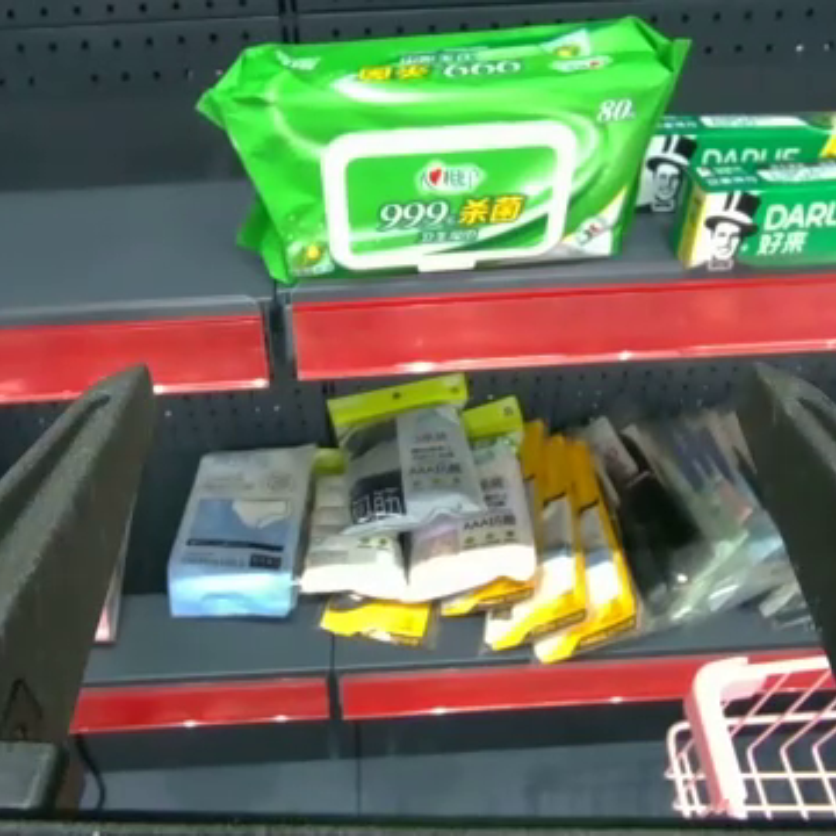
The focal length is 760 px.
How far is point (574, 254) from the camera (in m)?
0.408
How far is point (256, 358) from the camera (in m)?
0.404
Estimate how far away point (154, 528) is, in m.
0.807
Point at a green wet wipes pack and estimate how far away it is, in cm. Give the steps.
Pixel: (444, 152)
Edges: (244, 167), (649, 137)
Size in pixels = √((649 - 244)² + (167 - 137)²) = 406 px
True size ≈ 19.2 cm
Depth = focal length × true size / size in pixels = 760 × 19.2 / 406 = 35.9 cm
